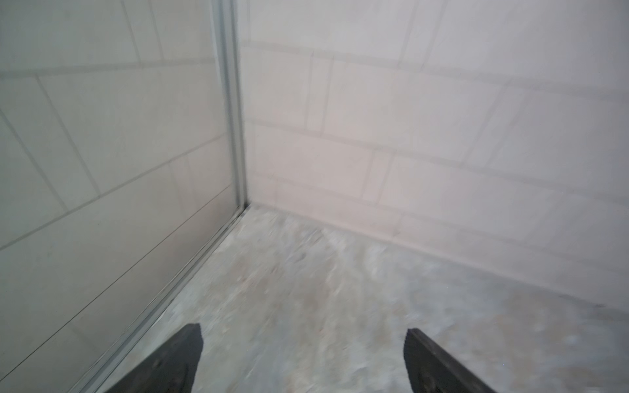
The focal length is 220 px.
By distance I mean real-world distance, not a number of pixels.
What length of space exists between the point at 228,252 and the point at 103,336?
20.9 cm

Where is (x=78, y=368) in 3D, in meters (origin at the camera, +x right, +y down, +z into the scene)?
(-0.307, 0.203, 0.298)

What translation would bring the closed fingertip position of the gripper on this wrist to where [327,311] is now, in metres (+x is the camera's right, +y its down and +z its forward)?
(0.040, 0.110, 0.275)

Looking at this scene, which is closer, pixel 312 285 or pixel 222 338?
pixel 222 338

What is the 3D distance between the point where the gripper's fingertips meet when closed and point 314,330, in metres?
0.28

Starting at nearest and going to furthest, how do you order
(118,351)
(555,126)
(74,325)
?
(74,325)
(118,351)
(555,126)

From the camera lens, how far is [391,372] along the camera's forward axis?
31.0 cm

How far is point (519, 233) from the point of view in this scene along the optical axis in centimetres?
43.9

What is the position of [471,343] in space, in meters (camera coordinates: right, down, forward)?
(0.272, 0.201, 0.353)

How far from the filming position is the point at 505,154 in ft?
1.25

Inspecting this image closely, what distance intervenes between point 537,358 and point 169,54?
70.8 centimetres

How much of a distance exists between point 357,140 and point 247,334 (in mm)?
380

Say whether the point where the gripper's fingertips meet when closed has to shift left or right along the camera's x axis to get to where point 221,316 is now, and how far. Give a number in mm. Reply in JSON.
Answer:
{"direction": "left", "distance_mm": 128}

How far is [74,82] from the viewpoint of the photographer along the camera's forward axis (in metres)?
0.23

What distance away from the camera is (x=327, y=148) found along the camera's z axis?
18.62 inches

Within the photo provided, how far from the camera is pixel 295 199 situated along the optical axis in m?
0.56

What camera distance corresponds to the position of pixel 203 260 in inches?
16.72

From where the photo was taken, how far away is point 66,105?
22.8 cm

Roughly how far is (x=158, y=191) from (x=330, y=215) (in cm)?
36.7

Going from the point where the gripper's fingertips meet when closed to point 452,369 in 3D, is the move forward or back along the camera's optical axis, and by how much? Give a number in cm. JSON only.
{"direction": "back", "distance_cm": 2.8}

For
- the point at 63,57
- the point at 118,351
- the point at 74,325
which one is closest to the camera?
the point at 63,57

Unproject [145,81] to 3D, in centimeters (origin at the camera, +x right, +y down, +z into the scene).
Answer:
(-21.3, -16.2, 29.6)

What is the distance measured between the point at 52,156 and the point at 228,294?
27.3 cm

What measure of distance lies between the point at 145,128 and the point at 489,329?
0.62 meters

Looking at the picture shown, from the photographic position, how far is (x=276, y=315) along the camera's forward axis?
35.6cm

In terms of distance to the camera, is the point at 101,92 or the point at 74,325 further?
the point at 74,325
